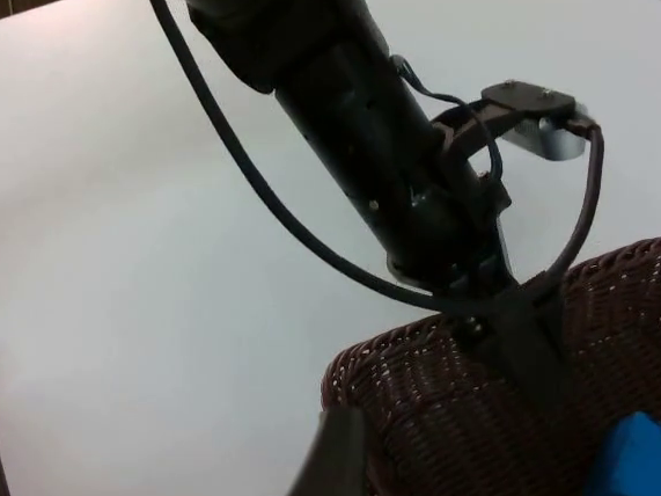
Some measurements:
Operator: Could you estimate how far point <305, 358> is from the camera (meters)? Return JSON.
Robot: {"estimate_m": 0.497}
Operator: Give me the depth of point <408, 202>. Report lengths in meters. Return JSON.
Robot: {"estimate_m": 0.348}
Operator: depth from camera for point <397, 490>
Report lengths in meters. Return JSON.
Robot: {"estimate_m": 0.427}
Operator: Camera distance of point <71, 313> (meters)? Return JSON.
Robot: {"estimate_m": 0.513}
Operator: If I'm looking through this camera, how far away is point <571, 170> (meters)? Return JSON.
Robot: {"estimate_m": 0.593}
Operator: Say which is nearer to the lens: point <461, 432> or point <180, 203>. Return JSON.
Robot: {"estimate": "point <461, 432>"}
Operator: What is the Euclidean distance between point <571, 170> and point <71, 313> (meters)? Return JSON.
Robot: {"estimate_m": 0.411}
